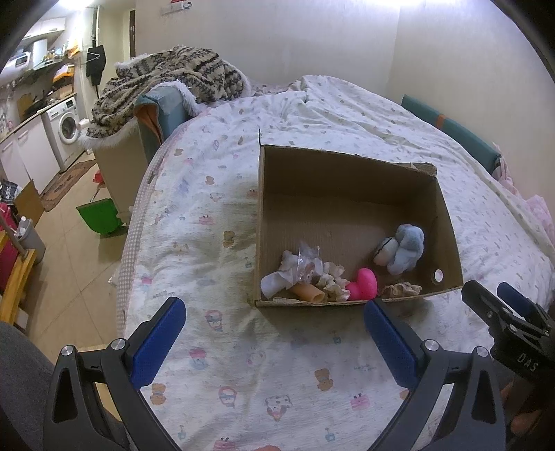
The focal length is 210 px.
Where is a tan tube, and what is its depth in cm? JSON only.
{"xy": [308, 292], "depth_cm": 25.3}
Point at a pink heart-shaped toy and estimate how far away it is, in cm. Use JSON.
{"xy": [364, 285], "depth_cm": 25.9}
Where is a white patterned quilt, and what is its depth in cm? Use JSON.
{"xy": [225, 215], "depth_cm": 35.5}
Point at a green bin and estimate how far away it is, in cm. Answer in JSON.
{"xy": [100, 216], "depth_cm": 81.1}
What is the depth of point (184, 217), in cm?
33.4
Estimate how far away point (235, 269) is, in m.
0.29
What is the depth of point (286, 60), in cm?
121.2
